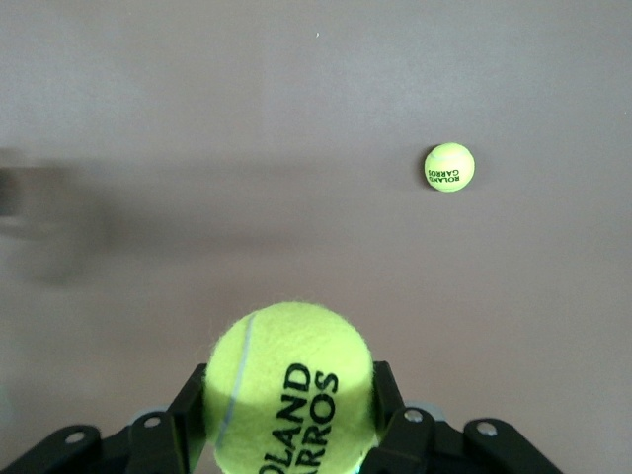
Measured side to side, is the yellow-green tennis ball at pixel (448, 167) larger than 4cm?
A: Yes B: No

A

